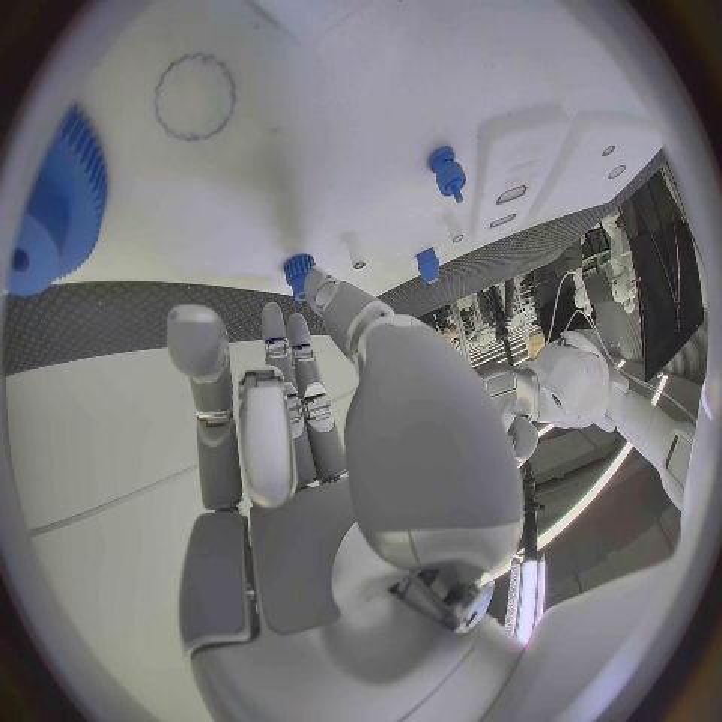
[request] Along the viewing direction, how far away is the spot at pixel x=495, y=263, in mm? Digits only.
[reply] 298
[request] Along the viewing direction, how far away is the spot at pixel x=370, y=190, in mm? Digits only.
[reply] 91
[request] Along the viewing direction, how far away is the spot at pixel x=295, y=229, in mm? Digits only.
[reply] 101
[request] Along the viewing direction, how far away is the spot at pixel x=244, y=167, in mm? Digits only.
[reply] 55
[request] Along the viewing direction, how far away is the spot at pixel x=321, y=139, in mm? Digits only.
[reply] 57
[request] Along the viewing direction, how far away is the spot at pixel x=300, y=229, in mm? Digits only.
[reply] 102
